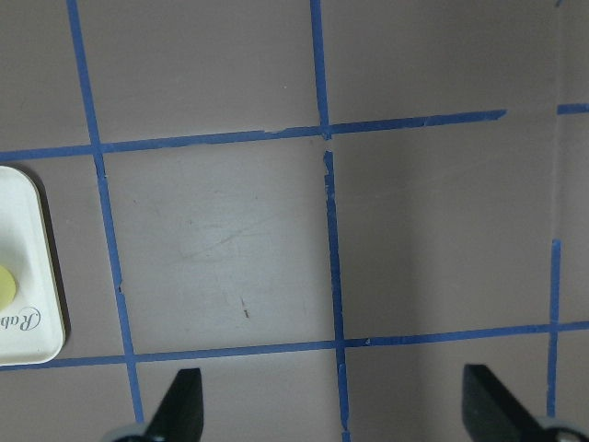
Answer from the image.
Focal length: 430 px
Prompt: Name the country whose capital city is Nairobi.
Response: Kenya

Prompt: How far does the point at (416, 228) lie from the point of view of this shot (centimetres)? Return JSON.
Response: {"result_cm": 46.0}

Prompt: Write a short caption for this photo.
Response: Grey surface with blue grid lines

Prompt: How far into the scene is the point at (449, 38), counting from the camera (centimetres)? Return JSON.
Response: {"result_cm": 42.3}

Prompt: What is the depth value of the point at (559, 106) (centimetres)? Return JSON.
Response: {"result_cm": 43.5}

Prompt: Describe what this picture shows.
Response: A grey surface is marked with a grid of blue lines, with part of a white rounded object bearing a yellow circle at the left edge and dark gripper fingers at the bottom.

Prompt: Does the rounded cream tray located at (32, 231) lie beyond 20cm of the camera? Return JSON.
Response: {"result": true}

